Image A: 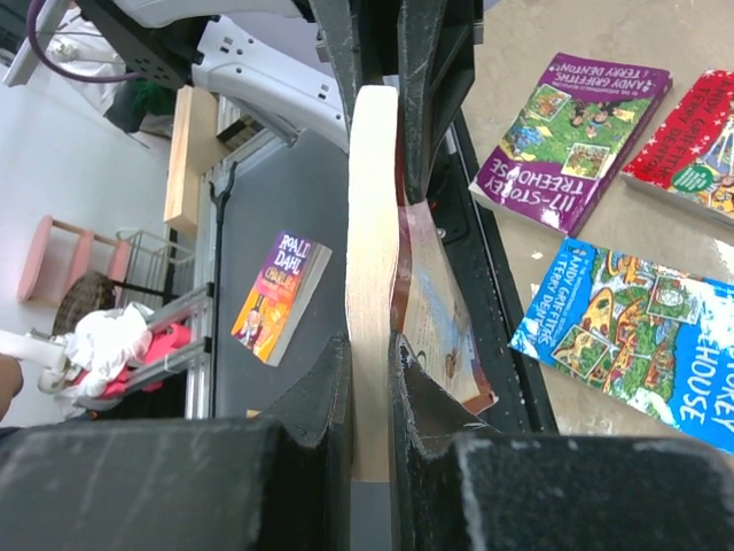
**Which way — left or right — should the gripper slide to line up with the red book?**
Right

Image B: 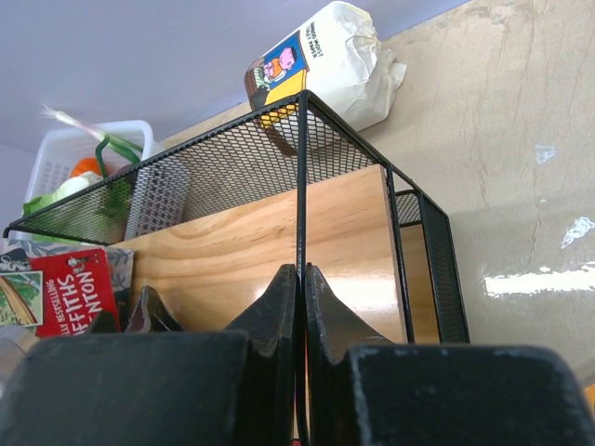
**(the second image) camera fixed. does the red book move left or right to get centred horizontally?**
Right

